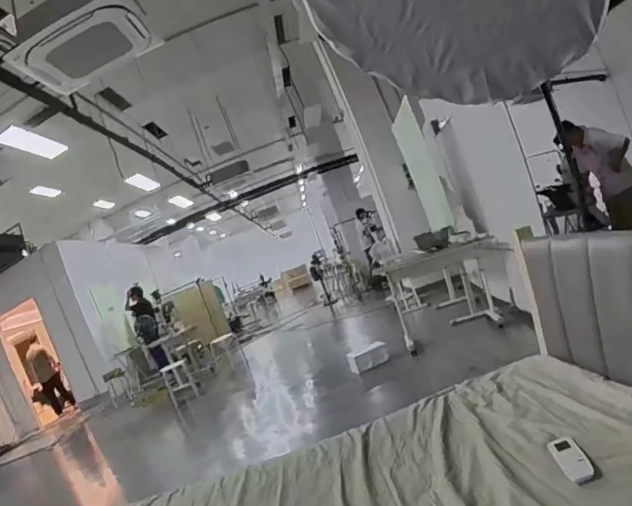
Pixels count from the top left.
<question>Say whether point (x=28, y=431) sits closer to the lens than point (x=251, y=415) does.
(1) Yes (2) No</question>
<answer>2</answer>
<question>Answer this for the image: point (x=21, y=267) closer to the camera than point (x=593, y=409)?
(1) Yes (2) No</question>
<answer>2</answer>
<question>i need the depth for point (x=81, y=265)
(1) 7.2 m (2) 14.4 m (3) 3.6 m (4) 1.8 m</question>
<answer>1</answer>
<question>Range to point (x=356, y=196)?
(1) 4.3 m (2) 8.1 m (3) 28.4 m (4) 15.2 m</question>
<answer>2</answer>
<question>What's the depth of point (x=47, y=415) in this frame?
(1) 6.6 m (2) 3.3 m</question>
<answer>1</answer>
